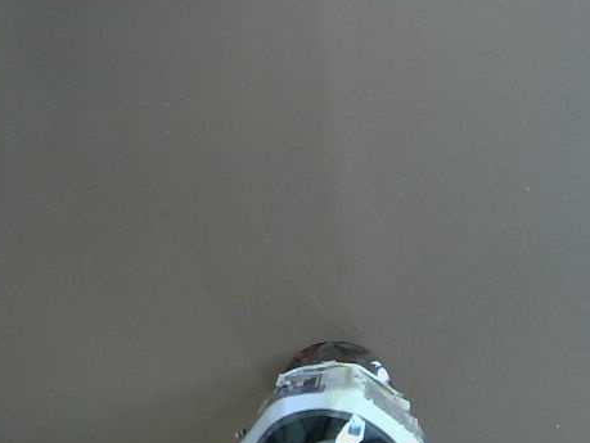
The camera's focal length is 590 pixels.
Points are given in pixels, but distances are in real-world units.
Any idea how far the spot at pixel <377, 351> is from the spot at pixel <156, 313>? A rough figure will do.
Approx. 13 cm.
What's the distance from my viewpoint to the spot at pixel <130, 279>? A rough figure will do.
Approx. 37 cm.
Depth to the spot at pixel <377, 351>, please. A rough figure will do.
Approx. 35 cm.
